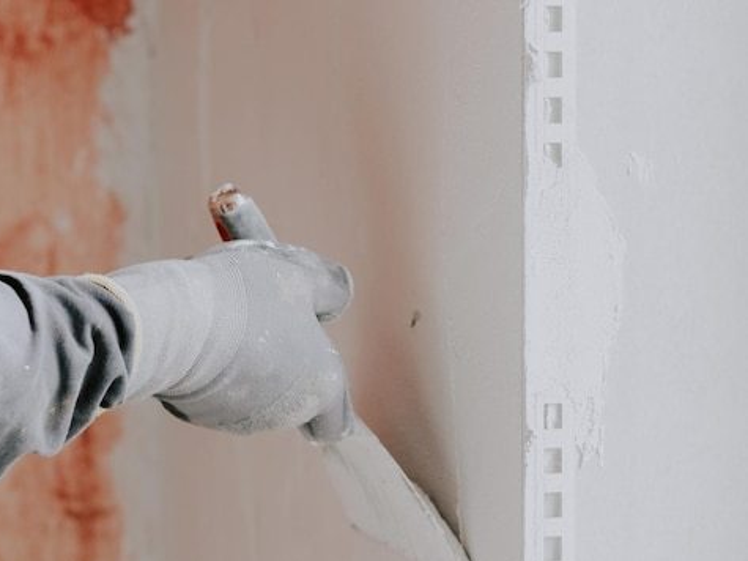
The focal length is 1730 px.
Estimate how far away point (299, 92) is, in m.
0.928
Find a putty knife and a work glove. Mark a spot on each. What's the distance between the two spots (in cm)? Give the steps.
Putty knife: at (366, 456), depth ≈ 79.0 cm
Work glove: at (240, 339), depth ≈ 72.8 cm
Difference across the image ≈ 7.7 cm
Depth difference = 79.0 - 72.8 = 6.2 cm
Straight-line distance = √(difference across the image² + depth difference²) = √(7.7² + 6.2²) = 9.9 cm
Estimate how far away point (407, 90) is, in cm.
78.7
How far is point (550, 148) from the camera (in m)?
0.691
